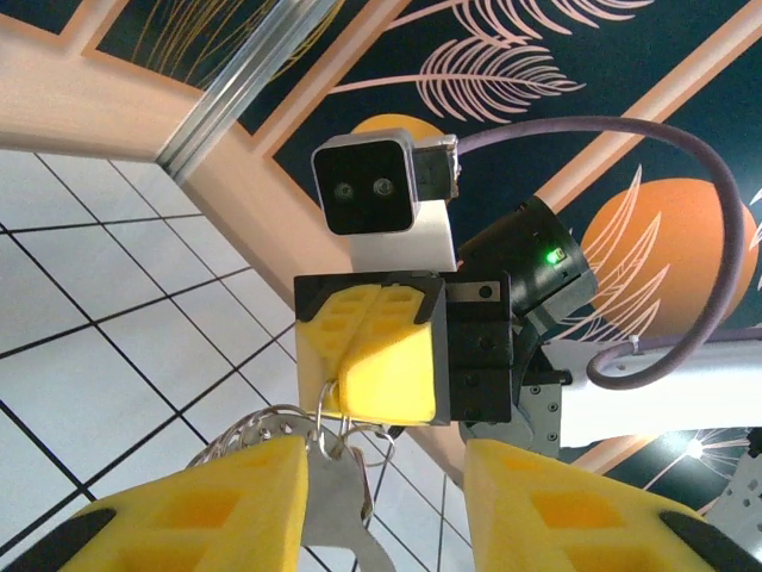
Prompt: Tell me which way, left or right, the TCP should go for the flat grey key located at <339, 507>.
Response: Left.

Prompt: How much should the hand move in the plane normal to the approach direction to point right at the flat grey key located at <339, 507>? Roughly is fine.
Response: Left 0.01 m and down 0.05 m.

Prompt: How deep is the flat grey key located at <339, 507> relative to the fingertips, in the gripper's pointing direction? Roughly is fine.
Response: 0.03 m.

